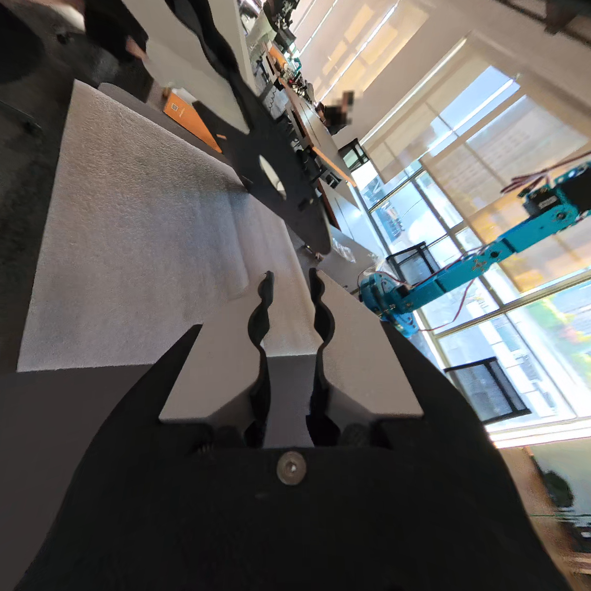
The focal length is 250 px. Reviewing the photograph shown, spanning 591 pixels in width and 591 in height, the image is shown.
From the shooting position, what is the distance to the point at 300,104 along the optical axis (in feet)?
9.666

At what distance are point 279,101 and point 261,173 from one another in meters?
4.761

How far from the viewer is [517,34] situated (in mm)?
3080

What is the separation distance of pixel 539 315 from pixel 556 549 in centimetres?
201.2

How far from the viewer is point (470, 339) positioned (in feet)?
10.110

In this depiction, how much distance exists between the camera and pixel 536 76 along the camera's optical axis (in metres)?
2.908

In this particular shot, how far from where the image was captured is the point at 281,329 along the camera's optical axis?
290 millimetres

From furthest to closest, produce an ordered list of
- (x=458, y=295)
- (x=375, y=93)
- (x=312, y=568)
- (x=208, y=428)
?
(x=375, y=93) > (x=458, y=295) > (x=208, y=428) > (x=312, y=568)

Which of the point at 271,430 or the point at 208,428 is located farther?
the point at 271,430

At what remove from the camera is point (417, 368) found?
0.076 meters

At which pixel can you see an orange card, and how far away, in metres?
[188,118], 1.001 metres

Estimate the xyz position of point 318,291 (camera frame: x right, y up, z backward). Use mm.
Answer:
(11, 2, -117)

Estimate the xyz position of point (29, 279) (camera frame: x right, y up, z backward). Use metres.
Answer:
(-0.167, 0.010, -0.155)

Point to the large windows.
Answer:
[527,319]

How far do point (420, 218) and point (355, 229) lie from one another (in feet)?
7.295

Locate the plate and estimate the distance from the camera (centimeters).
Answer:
(289, 220), 23.2 centimeters

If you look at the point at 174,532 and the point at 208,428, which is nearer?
the point at 174,532

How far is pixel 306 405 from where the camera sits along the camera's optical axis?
262 millimetres

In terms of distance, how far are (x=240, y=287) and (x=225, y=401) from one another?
8.54 inches

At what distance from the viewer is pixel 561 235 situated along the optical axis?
2604mm

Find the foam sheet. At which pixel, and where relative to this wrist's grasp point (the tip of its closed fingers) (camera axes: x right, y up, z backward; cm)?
[144,223], offset (-13.9, 5.3, -7.7)
